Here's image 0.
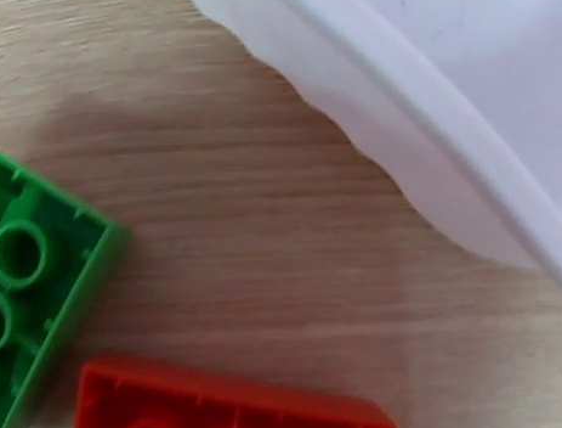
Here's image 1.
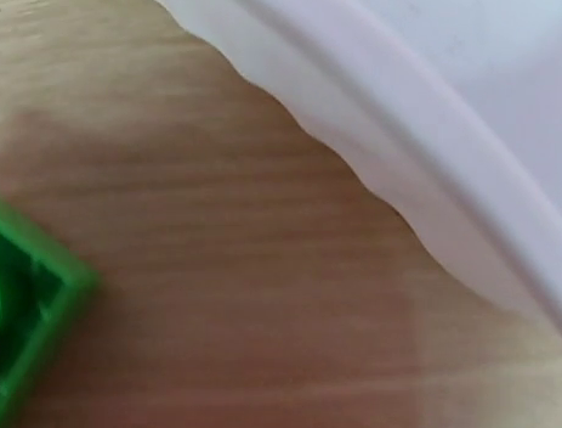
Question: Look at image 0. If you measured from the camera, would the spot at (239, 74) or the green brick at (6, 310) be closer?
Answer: green brick at (6, 310)

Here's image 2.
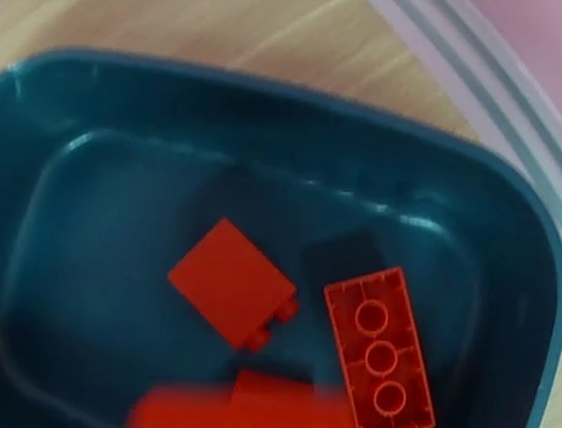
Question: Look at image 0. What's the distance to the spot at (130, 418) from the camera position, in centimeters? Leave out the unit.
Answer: 9.4

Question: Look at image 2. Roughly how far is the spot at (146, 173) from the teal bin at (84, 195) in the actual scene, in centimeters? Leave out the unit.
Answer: 3.3

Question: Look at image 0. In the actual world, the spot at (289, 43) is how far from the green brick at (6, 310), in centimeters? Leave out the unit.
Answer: 7.9

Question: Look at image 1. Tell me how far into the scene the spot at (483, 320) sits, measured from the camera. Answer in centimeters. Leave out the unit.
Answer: 10.5

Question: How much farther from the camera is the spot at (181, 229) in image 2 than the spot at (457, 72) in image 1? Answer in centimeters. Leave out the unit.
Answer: 11.9

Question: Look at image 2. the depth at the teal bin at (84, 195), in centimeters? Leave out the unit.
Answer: 23.2

